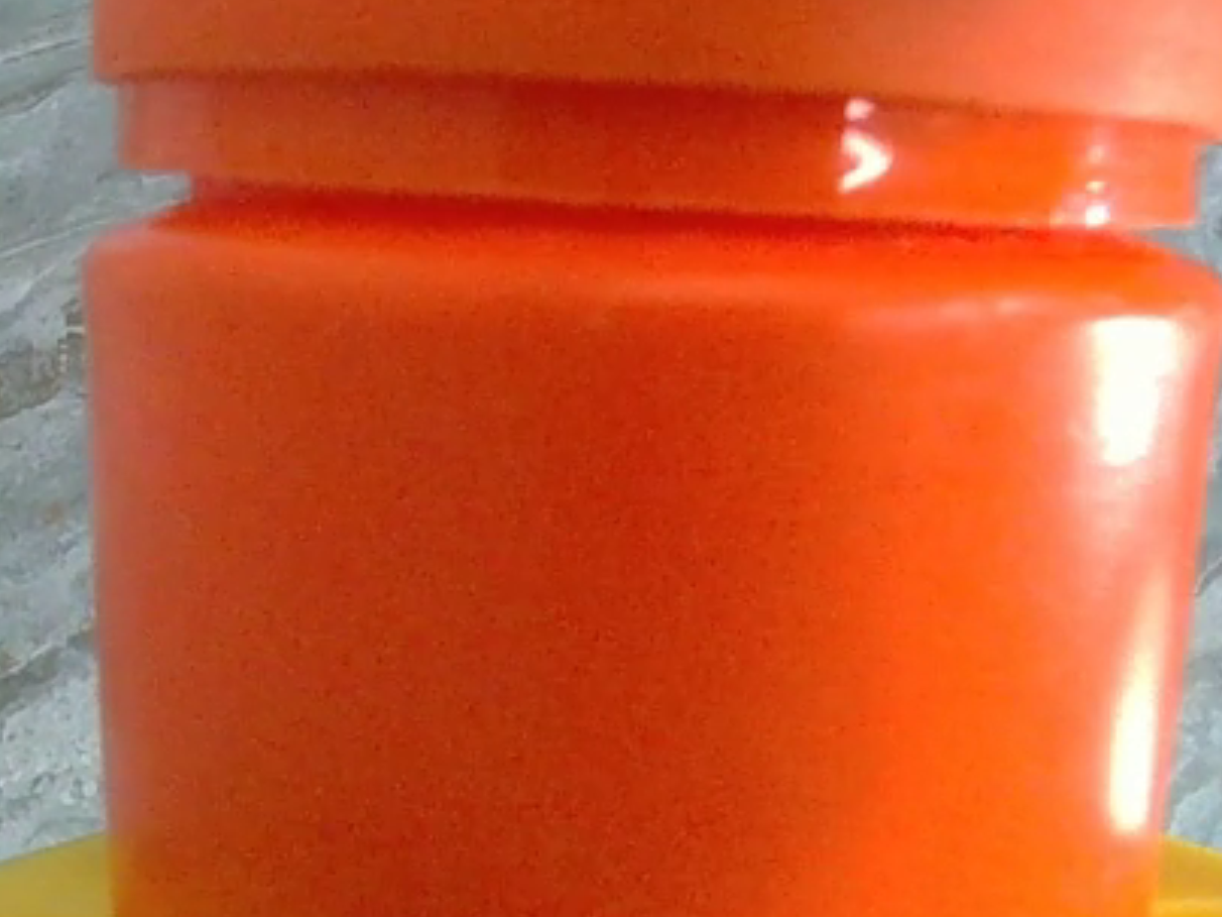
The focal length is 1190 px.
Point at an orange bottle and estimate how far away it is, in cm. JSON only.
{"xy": [654, 394], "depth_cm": 4.4}
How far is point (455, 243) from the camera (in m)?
0.046
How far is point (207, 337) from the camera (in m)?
0.048
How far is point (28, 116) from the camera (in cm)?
45.7
